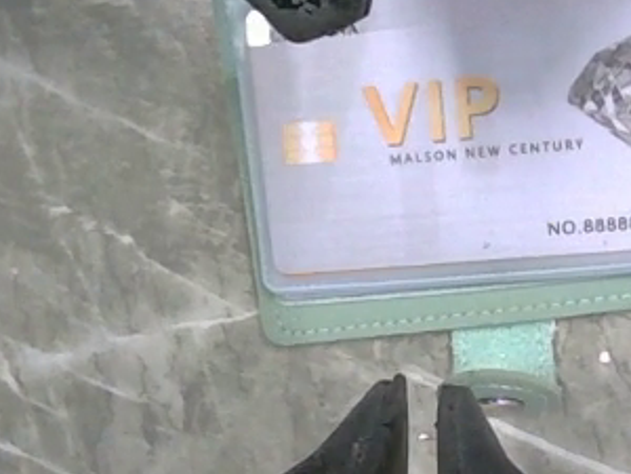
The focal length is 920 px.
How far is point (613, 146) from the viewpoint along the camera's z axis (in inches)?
6.84

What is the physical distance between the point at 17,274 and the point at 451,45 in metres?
0.114

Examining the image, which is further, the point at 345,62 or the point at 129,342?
the point at 129,342

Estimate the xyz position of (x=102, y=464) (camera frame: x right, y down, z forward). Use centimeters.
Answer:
(-5.0, 5.4, 22.4)

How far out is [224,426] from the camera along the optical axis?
0.215 meters

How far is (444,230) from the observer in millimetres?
184

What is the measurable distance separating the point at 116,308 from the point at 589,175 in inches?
4.38

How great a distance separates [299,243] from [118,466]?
7.5 centimetres

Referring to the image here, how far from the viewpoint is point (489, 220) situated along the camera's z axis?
18.2 centimetres

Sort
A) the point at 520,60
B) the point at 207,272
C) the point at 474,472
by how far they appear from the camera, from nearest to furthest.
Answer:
the point at 474,472 → the point at 520,60 → the point at 207,272

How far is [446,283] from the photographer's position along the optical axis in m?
0.187

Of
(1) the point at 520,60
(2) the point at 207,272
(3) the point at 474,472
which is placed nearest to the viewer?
(3) the point at 474,472

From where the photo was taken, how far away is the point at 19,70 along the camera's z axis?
216 millimetres

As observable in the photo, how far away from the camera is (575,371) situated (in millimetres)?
192

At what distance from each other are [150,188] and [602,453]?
0.381ft

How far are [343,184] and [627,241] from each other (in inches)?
2.30

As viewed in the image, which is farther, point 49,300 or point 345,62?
point 49,300

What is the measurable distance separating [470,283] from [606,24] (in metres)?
0.058

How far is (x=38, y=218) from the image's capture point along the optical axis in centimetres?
22.0

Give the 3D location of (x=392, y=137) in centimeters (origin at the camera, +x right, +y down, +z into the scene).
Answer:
(1.6, -2.0, 18.5)

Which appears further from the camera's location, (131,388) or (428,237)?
(131,388)

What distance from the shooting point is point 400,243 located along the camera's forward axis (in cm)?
18.7

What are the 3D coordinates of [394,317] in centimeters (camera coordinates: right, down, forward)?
(1.7, 1.7, 19.5)
